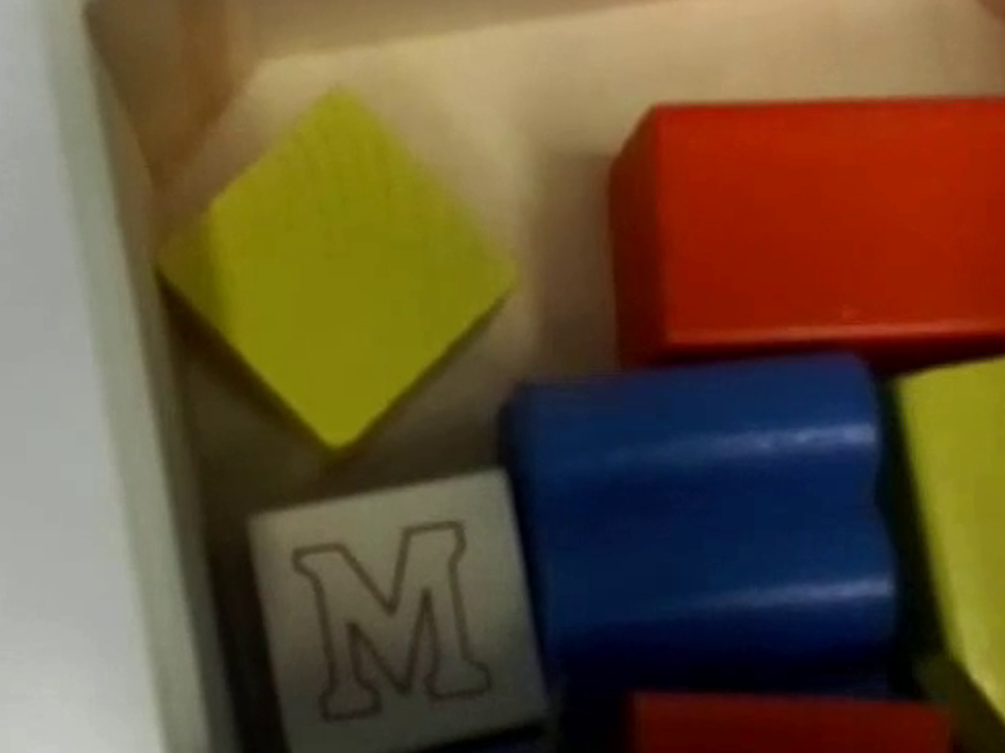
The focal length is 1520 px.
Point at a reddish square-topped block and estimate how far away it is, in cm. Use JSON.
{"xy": [902, 230], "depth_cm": 17.9}
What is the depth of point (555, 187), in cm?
20.4
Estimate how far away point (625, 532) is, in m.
0.17
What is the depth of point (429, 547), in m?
0.18
